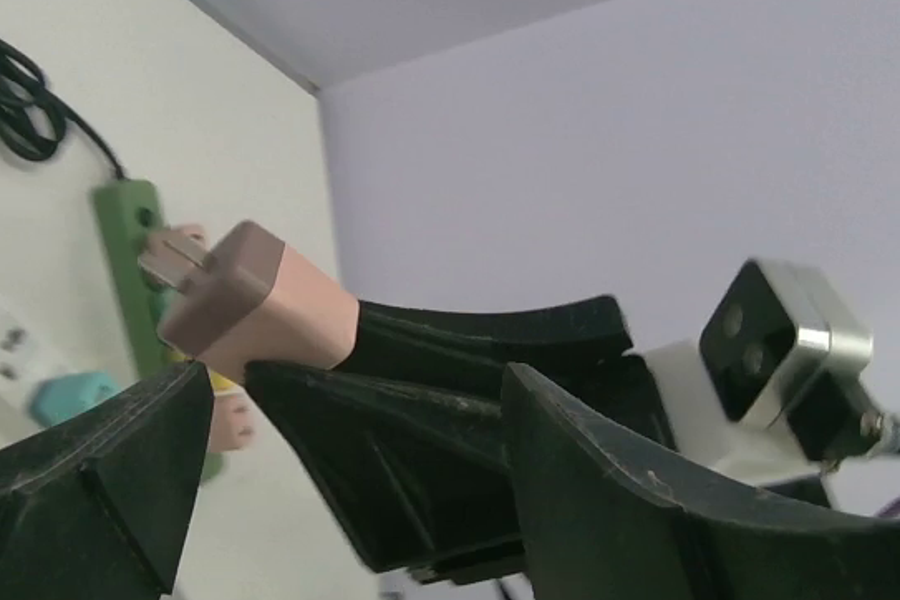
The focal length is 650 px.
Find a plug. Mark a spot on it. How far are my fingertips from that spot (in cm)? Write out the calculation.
Where the fingertips would meet: pixel (356, 370), depth ≈ 15.0 cm
Plug: pixel (254, 300), depth ≈ 17.2 cm
Ahead = object depth - fingertip depth = 17.2 - 15.0 = 2.2 cm
Right of the fingertips ≈ -2.8 cm
Down from the fingertips ≈ -1.6 cm
Straight-line distance = √(ahead² + right² + down²) = √(2.2² + (-2.8)² + (-1.6)²) = 3.9 cm
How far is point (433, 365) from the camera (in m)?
0.20
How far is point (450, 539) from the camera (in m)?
0.20
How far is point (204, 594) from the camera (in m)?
0.53
